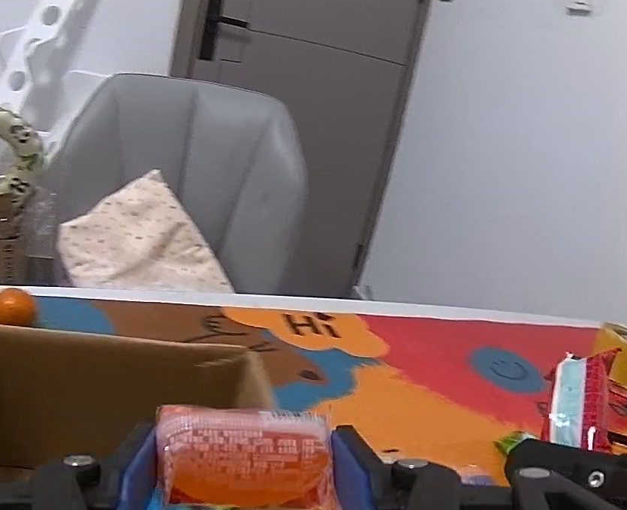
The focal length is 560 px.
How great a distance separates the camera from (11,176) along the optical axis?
1.49 metres

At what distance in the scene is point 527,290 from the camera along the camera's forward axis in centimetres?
137.5

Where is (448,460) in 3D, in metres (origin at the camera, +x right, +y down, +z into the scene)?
(0.109, 0.158, 0.411)

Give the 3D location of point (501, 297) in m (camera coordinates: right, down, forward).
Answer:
(0.515, 0.106, 1.473)

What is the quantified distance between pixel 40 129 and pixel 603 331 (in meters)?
1.71

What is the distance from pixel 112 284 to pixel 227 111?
1.335 feet

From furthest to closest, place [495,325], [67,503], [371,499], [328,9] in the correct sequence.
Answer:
[328,9], [495,325], [371,499], [67,503]

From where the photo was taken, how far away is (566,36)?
1269mm

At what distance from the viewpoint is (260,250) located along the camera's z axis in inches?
41.43

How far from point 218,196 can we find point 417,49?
1.28m

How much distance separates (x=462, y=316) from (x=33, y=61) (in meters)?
1.51

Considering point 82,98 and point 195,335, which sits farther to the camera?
point 82,98

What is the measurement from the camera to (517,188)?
1449 millimetres

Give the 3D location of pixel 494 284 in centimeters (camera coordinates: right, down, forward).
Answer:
(50.4, 7.4, 150.3)

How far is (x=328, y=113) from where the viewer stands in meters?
2.02

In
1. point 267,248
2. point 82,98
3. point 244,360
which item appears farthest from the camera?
point 82,98

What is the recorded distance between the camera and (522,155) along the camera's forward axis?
143.9cm

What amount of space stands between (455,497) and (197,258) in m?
0.97

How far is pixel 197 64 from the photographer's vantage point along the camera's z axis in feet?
5.93

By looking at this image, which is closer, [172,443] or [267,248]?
[172,443]

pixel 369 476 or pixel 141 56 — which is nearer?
pixel 369 476

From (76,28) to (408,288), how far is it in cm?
143.8

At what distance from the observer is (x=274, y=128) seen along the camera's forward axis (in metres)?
1.07
